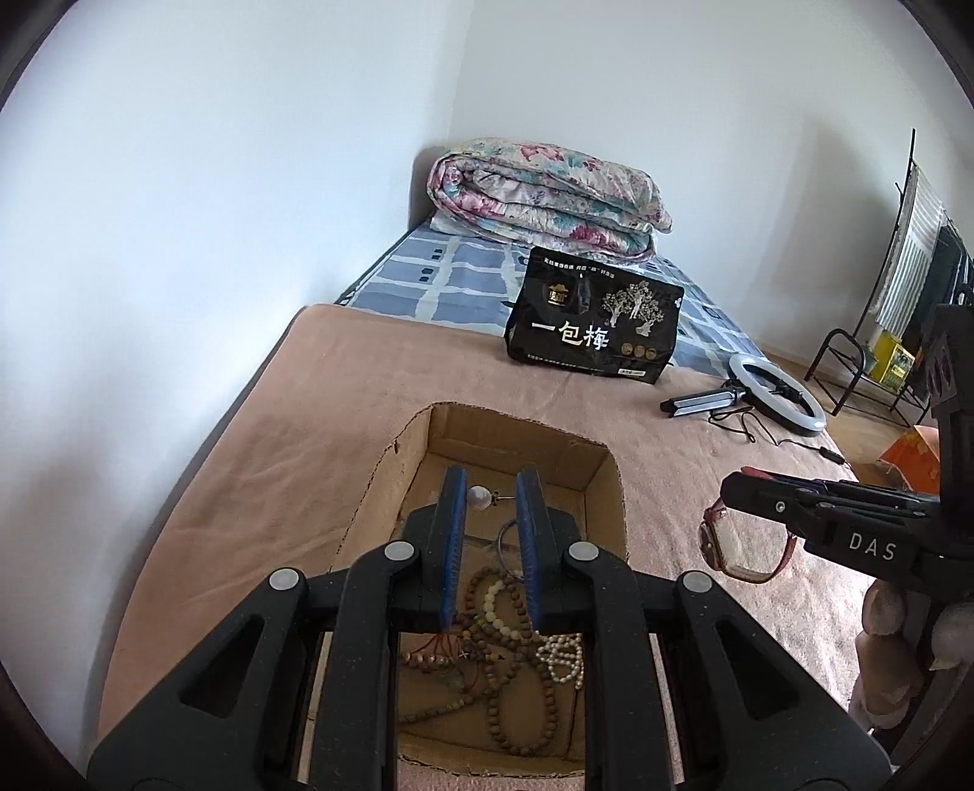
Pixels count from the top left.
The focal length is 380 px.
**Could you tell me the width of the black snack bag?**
Around 0.145 metres

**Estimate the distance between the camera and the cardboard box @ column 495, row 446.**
Around 0.330 metres

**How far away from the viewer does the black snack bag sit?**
Around 0.476 metres

